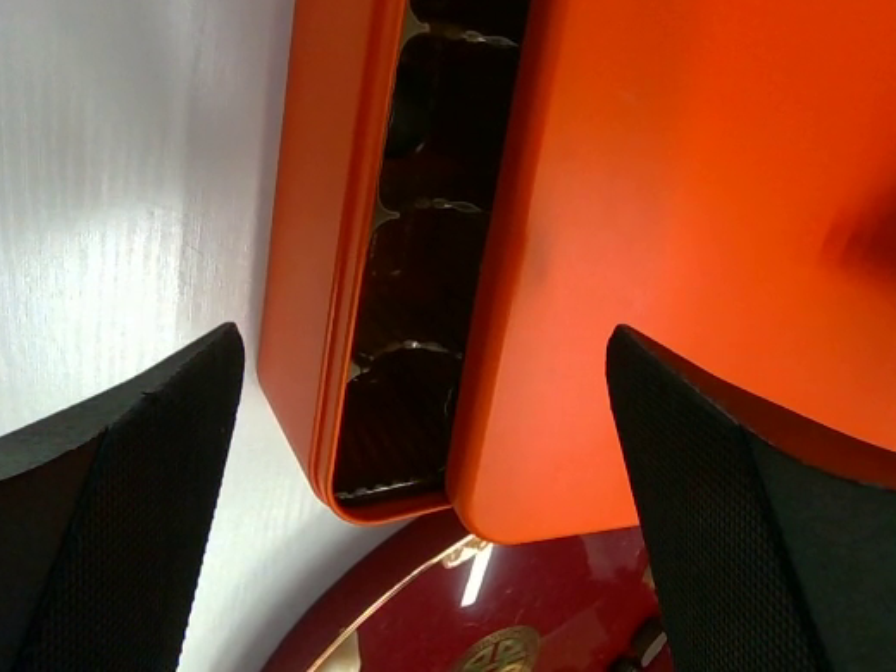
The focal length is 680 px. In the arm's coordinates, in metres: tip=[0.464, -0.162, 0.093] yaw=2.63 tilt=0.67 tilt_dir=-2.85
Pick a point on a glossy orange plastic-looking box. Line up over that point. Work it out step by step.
Glossy orange plastic-looking box: pixel (745, 145)
Spot straight below the gripper: (307, 234)
Gap right in the image: about 0.093 m
Gap up in the image: about 0.035 m
Image right, in the arm's axes = (cos(yaw), sin(yaw)) = (cos(2.63), sin(2.63)) = (-0.872, 0.490)
Image up, in the arm's axes = (-sin(yaw), cos(yaw)) = (-0.490, -0.872)
Move = gap right * image right + gap up * image up = 0.093 * (-0.872, 0.490) + 0.035 * (-0.490, -0.872) = (-0.098, 0.015) m
Goal = tip + move = (0.464, -0.162) + (-0.098, 0.015) = (0.366, -0.147) m
Distance to move = sqrt((-0.098)^2 + 0.015^2) = 0.099 m
Lined up already (within 0.02 m)? 0.099 >= 0.02, so no
